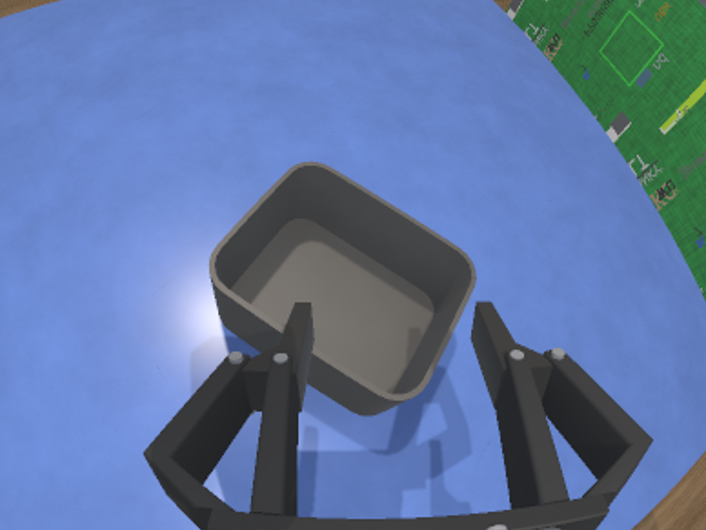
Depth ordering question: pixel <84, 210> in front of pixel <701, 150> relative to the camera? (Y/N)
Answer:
Y
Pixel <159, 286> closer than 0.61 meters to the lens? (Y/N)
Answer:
Y
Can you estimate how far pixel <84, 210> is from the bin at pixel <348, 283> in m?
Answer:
0.201 meters
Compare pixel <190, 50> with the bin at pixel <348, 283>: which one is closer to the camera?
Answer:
the bin at pixel <348, 283>
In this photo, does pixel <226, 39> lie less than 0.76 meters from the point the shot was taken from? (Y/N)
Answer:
Y
